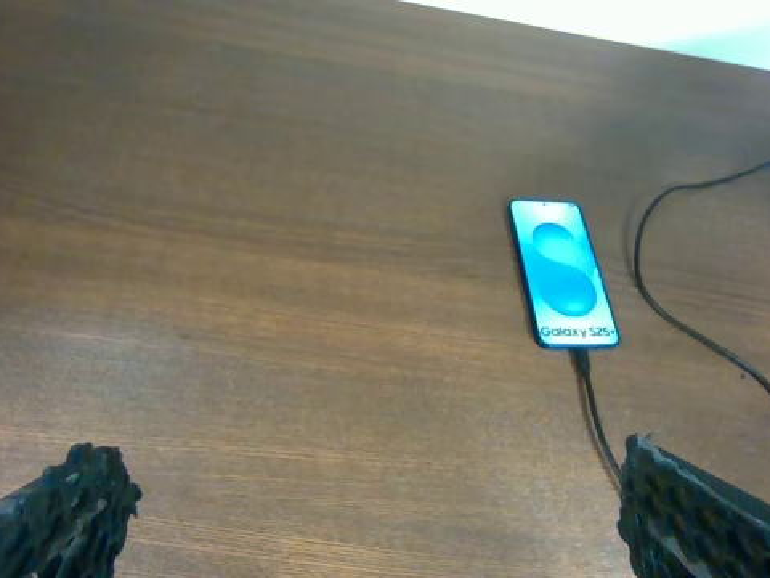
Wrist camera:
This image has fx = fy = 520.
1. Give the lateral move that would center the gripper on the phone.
6.6 inches right.
